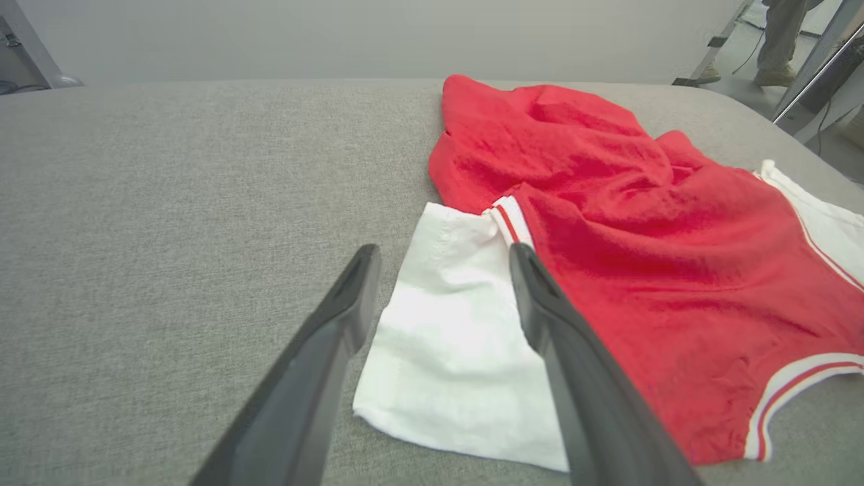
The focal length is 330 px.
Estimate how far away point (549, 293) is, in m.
0.08
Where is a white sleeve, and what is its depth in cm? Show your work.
Location: (446, 324)
Endpoints: (457, 452), (497, 225)
Apparent span = sqrt((497 - 457)^2 + (452 - 225)^2) = 230 px
Real span: about 11.3 cm
Distance from the camera = focal length * real span / apparent span = 330 * 11.3 / 230 = 16.2 cm
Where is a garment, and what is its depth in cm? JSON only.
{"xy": [640, 223], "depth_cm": 22.0}
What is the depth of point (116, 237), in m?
0.18
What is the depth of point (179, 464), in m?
0.13
